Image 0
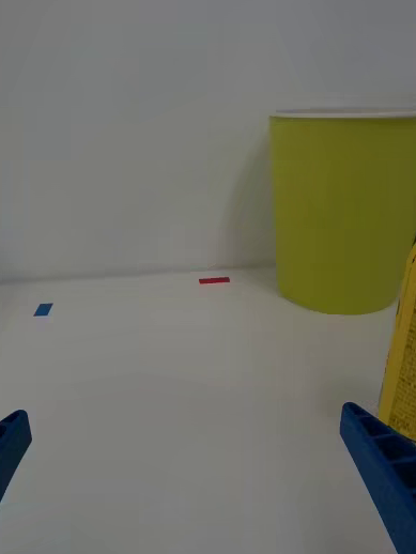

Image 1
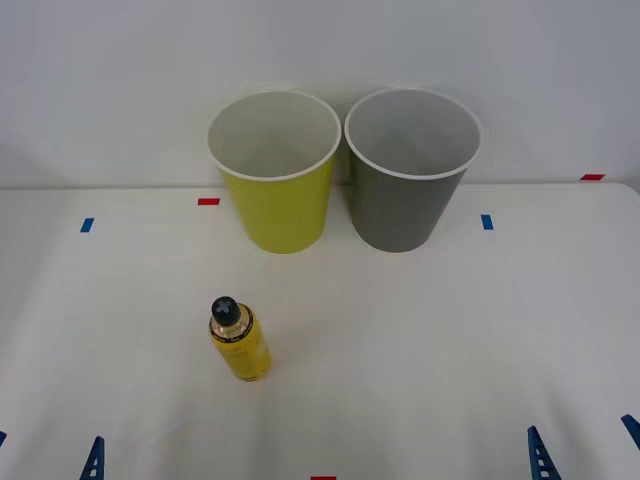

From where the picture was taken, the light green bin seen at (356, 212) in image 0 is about 461 millimetres away.
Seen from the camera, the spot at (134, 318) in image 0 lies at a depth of 534 millimetres.
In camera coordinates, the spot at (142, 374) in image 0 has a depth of 423 millimetres.
